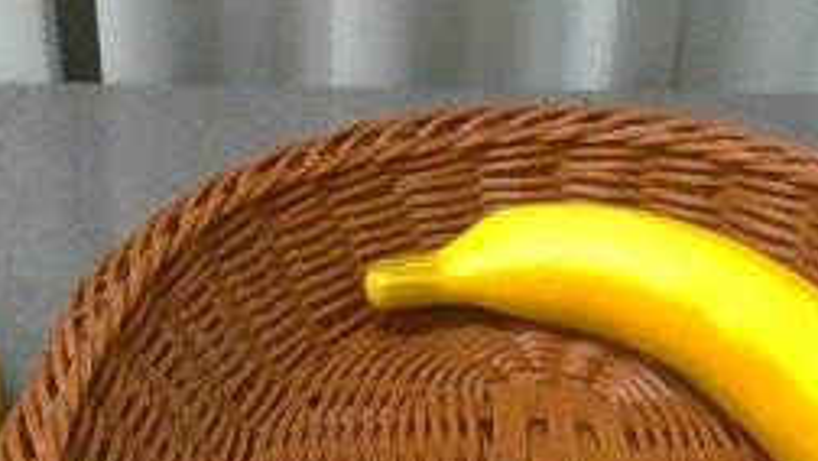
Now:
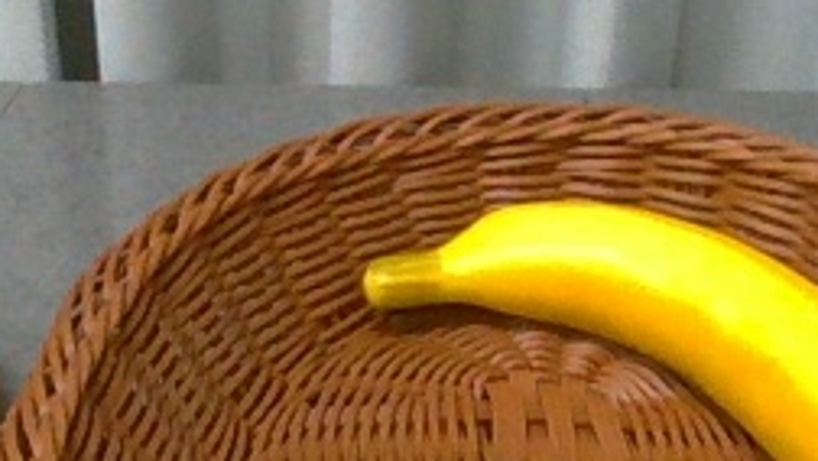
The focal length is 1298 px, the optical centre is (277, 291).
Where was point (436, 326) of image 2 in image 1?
[438, 327]
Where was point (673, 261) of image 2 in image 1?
[674, 262]
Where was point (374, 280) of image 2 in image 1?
[376, 281]
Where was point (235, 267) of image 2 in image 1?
[237, 268]
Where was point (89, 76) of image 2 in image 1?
[91, 77]
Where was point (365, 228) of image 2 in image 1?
[366, 229]
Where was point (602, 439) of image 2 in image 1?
[602, 440]
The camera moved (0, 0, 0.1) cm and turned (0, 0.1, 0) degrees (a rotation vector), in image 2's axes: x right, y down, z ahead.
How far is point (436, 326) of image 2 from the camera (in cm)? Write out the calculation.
Match in image 1: (438, 327)
Lens distortion: small
Corrected for the turn = (438, 327) rotated by (0, -0.1, 0) degrees = (436, 327)
Disparity in y = 327 - 326 = 1 px, too small to triangulate
Depth ≈ 40.2 cm
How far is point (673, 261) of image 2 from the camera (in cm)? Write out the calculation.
Match in image 1: (674, 262)
Lens distortion: small
Corrected for the turn = (674, 262) rotated by (0, -0.1, 0) degrees = (672, 262)
Disparity in x = 672 - 673 = -1 px, too small to triangulate
Depth ≈ 36.8 cm
